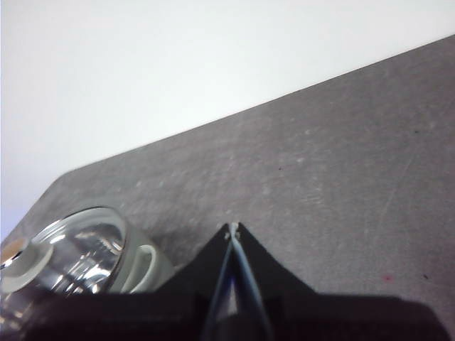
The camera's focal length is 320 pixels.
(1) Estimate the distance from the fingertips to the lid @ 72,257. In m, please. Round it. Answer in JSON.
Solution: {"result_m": 0.44}
